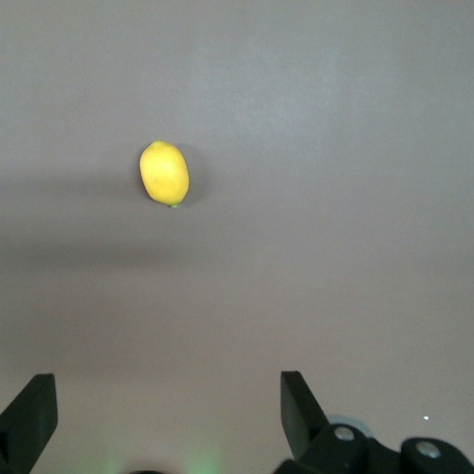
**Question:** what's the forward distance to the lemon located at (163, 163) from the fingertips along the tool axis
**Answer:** Approximately 0.344 m

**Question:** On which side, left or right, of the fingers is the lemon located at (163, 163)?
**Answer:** Left

